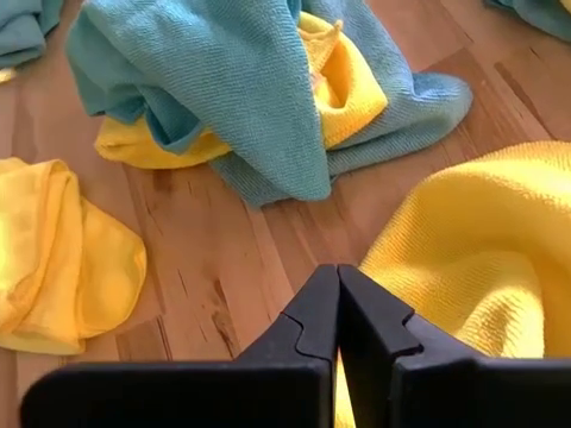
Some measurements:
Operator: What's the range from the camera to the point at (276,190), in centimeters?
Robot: Its depth is about 25.3 centimeters.
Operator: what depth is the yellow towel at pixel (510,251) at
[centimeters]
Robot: 18.9 centimeters or so.
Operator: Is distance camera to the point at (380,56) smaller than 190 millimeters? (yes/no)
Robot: no
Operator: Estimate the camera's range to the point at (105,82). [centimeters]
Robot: 25.6 centimeters from the camera.
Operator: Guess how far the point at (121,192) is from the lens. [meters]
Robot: I'd estimate 0.315 meters.
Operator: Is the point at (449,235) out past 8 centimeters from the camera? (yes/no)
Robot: yes
